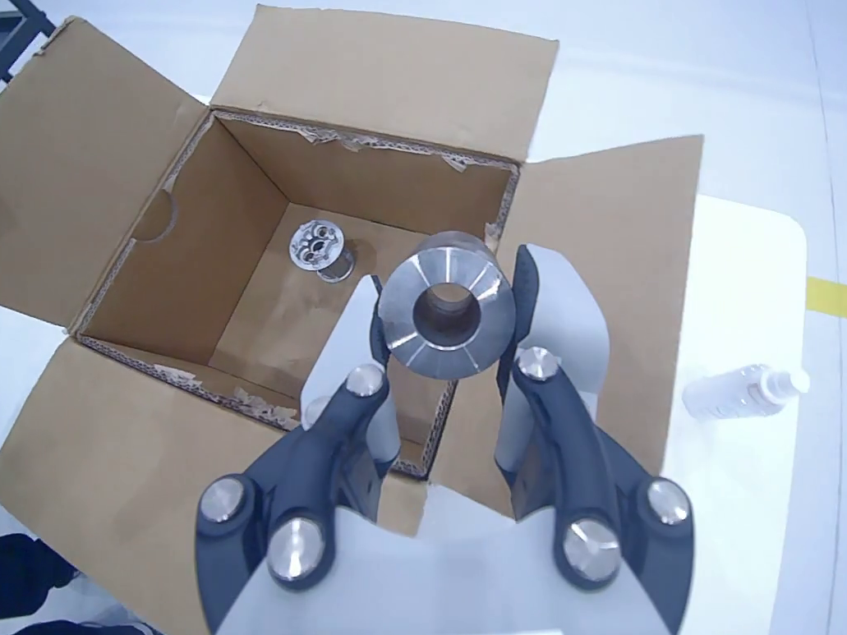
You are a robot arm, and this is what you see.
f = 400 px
Q1. In a depth image where larger numbers mean farther from the camera, which would have the smaller value, the bottle located at [754, 388] or the short metal cylinder located at [315, 247]?
A1. The bottle

Q2. Would it be a mistake to say the bottle located at [754, 388] is farther from the camera than the short metal cylinder located at [315, 247]?
A2. Yes

Q3. Seen from the camera, does reaching the bottle located at [754, 388] from its right put the hand between the short metal cylinder located at [315, 247] and the bottle located at [754, 388]?
A3. No

